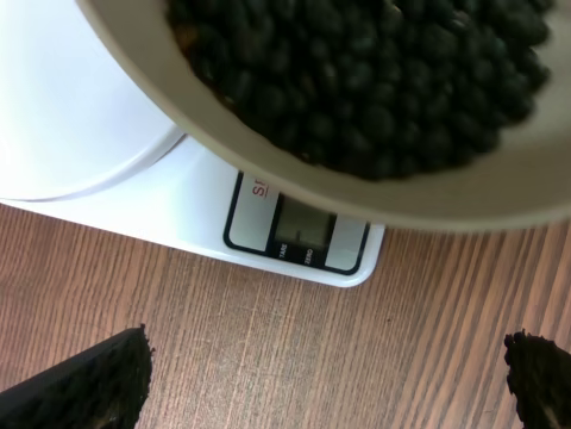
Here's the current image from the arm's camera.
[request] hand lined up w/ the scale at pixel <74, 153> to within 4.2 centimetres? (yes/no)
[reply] no
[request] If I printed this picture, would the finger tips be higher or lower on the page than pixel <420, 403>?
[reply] In the picture, the finger tips appear higher than pixel <420, 403>.
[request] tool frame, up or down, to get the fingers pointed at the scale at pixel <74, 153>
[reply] Move up.
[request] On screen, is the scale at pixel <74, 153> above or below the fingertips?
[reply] The scale at pixel <74, 153> appears above the fingertips in the image.
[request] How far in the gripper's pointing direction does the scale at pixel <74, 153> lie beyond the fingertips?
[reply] 6.2 centimetres ahead.
